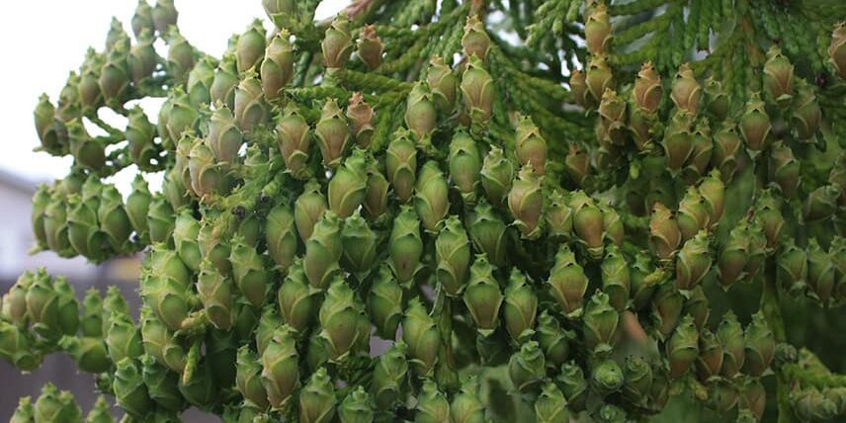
**Planning a pinch grasp on the immature seed cone located at (343, 321): how wide is it? Answer in centimeters.**
0.7 cm

**What width must the gripper clear to close on the green cone located at (483, 296)? Answer in centimeters.**
About 0.6 cm, judging by the image.

**Quick one: depth of the green cone located at (483, 296)? Answer in centimeters.**
Maybe 25.1 cm.

**How long is the immature seed cone located at (343, 321) from one end to the other? Answer in centimeters.**
1.3 cm, roughly.

**What is the distance between the camera and the immature seed cone located at (343, 321)? Answer in centimeters.**
24.3 cm.

